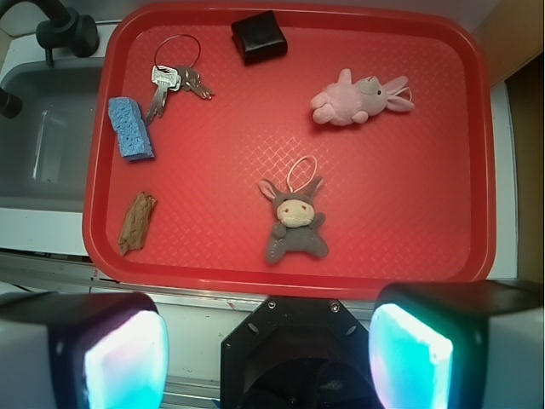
the keys at x=174, y=81 vs the grey bunny at x=295, y=220 closest: The grey bunny.
the grey bunny at x=295, y=220 distance from the red tray at x=477, y=169: 20 centimeters.
camera-to-spot at pixel x=34, y=187 distance: 31 centimeters.
the red tray at x=477, y=169 depth from viewpoint: 27 centimeters.
straight-line distance the spot at pixel x=231, y=187 to the pink bunny at x=358, y=100: 15 centimeters.
straight-line distance the spot at pixel x=245, y=334 to the keys at x=174, y=81: 26 centimeters.
Euclidean the spot at pixel x=60, y=161–the spot at pixel x=309, y=272: 30 centimeters.
depth to the pink bunny at x=358, y=100: 26 centimeters.
